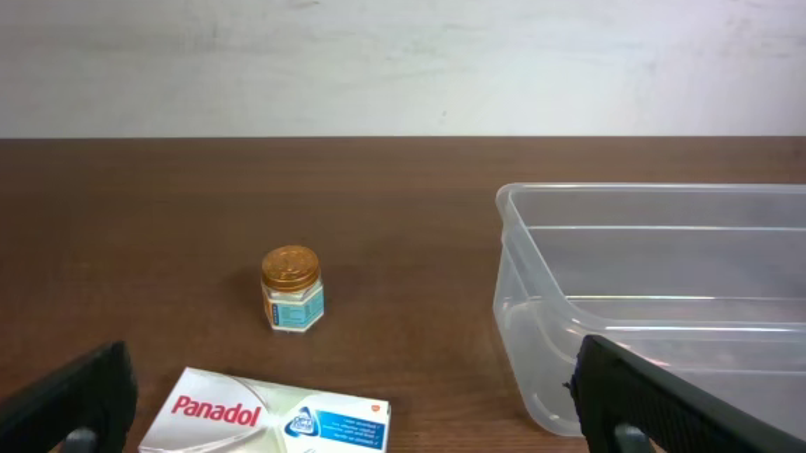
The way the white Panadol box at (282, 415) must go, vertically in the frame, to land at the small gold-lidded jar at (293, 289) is up.
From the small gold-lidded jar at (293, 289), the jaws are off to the right as seen in the photo.
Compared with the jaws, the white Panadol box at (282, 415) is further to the left in the image.
